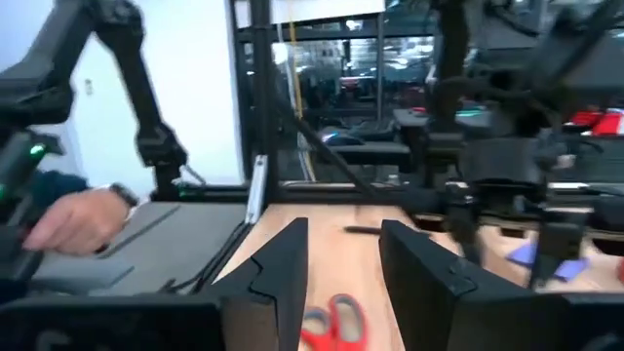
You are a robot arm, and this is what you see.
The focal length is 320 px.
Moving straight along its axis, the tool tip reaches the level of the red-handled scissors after 5.5 inches.
